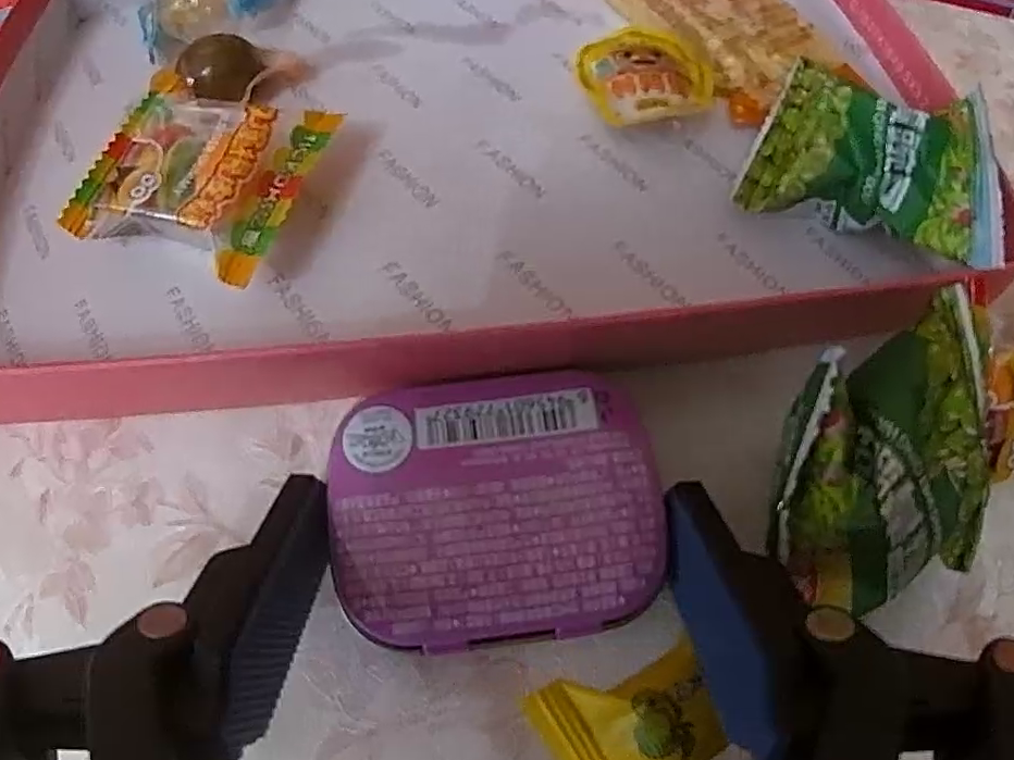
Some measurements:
1. I'm curious how wide the purple tin at (491, 510) is. Answer in inches.
approximately 2.2 in
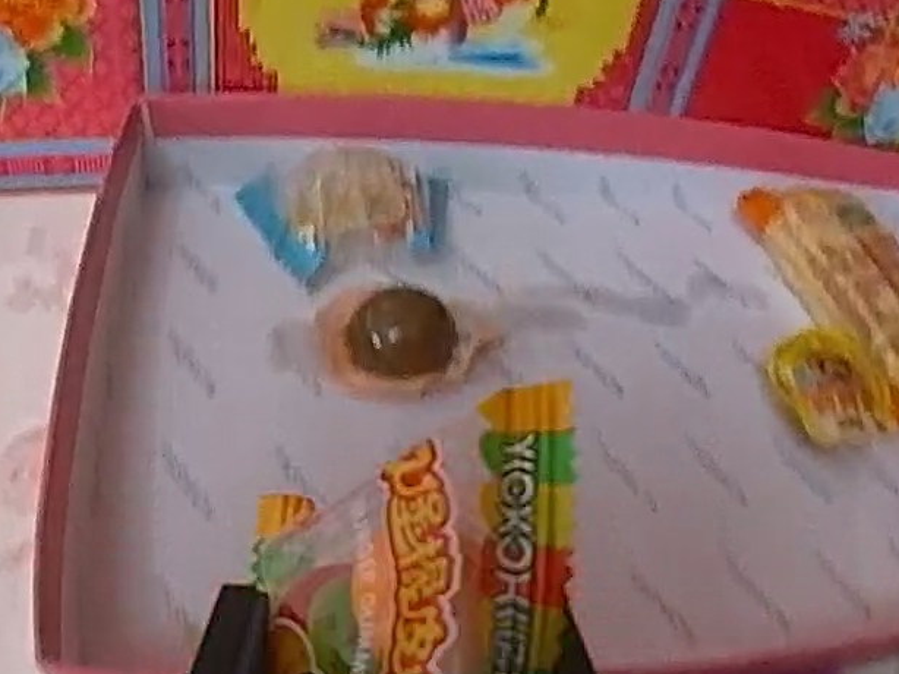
2. I'm curious how wide the brown round sweet at (400, 330) is. Answer in inches.
approximately 1.1 in
